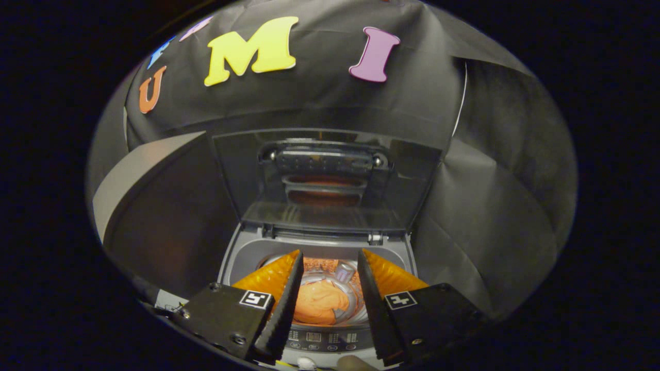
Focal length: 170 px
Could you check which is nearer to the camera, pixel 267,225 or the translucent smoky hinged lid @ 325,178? the translucent smoky hinged lid @ 325,178
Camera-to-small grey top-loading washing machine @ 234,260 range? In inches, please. 9.6 inches
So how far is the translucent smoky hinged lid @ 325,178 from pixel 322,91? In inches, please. 16.9 inches
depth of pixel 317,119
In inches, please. 21.2 inches
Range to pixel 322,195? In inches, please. 10.1 inches
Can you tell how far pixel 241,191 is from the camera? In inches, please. 10.0 inches
